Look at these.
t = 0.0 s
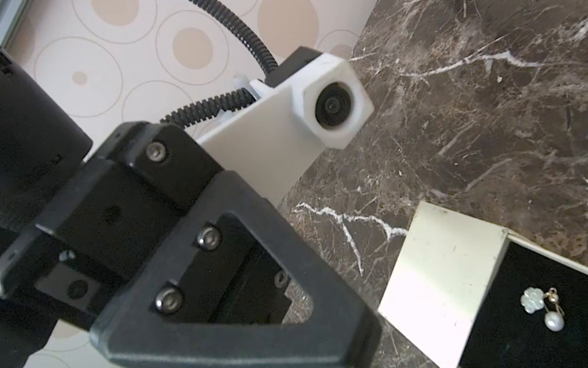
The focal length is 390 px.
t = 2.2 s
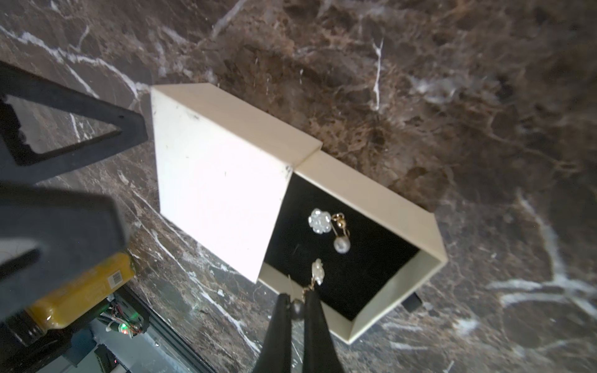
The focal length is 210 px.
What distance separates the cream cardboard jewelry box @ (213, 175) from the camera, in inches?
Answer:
4.0 in
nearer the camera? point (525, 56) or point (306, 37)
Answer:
point (525, 56)
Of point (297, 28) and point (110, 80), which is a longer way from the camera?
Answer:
point (110, 80)
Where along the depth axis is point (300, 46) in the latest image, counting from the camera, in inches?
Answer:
3.9 in
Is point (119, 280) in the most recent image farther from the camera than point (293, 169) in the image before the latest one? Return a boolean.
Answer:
true
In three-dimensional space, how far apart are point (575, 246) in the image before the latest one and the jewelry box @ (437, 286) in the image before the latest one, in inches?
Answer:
3.1 in
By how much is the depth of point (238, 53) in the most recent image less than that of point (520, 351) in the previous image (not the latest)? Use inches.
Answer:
2.5 in
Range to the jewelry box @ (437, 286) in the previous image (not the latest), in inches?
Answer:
8.7 in
